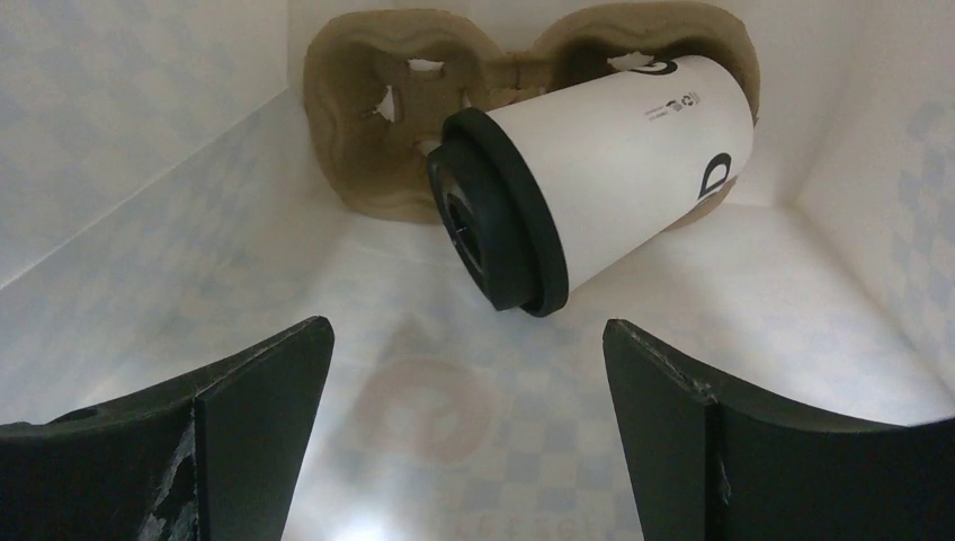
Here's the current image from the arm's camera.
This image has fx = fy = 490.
Give the lateral move that would center the gripper on the black lid. Answer: 8 millimetres right.
Along the gripper's pointing direction, would the black lid lie beyond a 20 millimetres advance? Yes or no? Answer: Yes.
